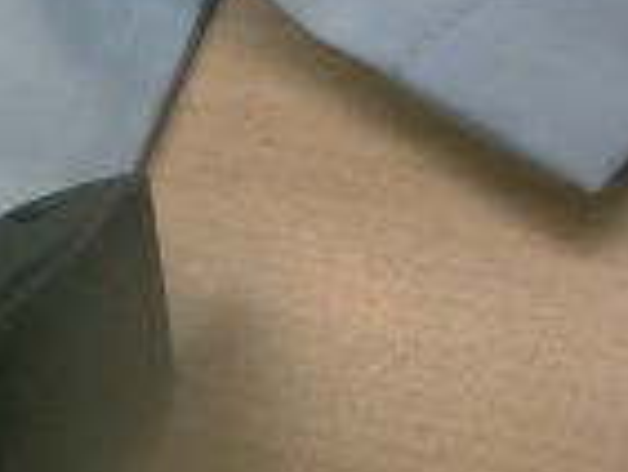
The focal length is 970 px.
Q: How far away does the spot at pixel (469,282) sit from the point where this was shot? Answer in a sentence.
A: The camera is separated from the spot at pixel (469,282) by 10.4 cm.
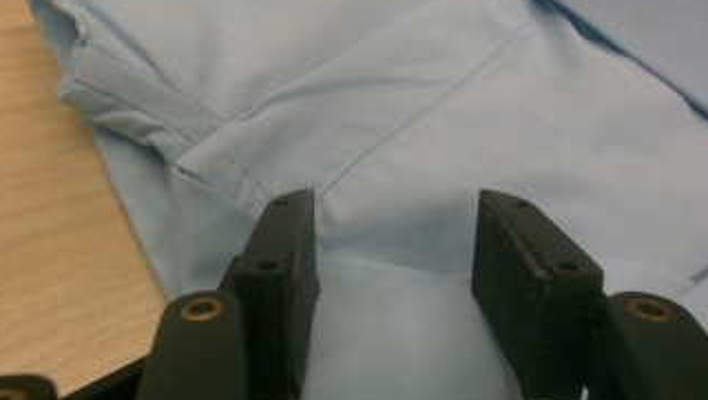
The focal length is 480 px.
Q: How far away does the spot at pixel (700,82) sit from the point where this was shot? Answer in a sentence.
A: The camera is separated from the spot at pixel (700,82) by 19.5 cm.
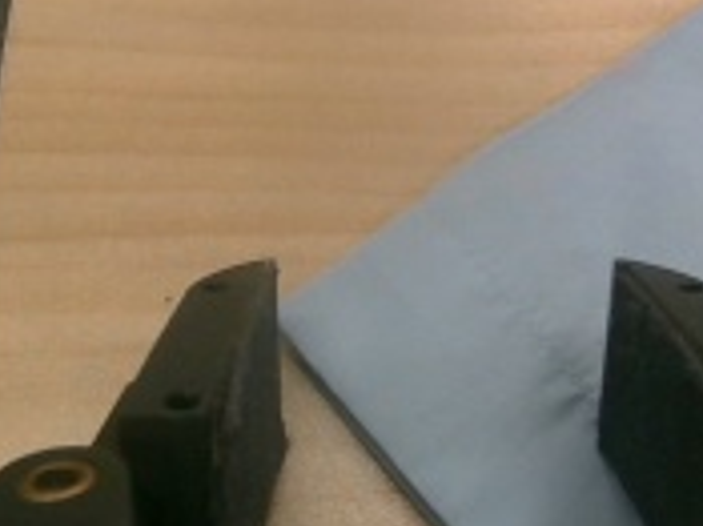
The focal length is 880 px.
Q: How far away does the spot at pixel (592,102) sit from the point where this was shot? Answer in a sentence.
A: The camera is separated from the spot at pixel (592,102) by 13.8 cm.
